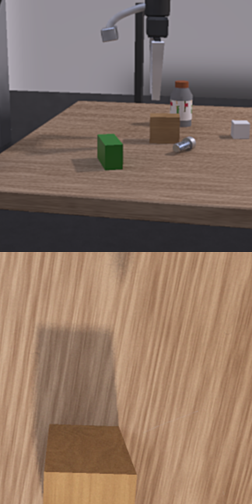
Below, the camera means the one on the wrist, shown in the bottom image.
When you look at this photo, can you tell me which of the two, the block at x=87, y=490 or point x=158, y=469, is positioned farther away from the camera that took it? Point x=158, y=469
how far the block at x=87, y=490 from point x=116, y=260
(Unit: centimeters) 10.9 cm
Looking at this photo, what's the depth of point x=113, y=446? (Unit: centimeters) 18.3 cm
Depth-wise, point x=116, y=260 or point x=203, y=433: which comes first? Point x=116, y=260
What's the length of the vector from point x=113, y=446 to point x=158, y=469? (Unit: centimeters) 4.7 cm
